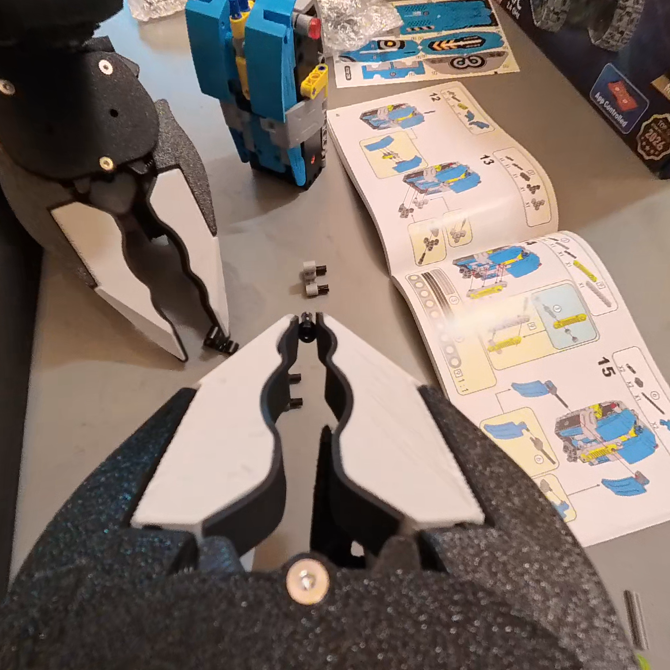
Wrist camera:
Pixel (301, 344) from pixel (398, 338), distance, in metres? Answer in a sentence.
A string stretched from pixel (301, 344) to pixel (398, 338) would measure 0.065 m.
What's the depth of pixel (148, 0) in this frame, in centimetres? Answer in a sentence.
Relative to the camera, pixel (148, 0) sits at a depth of 38.9 cm.
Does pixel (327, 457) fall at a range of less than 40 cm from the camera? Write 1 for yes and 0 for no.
1
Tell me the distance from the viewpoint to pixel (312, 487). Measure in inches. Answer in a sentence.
In this image, the depth of pixel (312, 487) is roughly 7.8 in.
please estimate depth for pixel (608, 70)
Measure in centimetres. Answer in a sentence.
Relative to the camera, pixel (608, 70) sits at a depth of 31.1 cm.
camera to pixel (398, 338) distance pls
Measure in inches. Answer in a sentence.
Pixel (398, 338) sits 9.5 in from the camera.
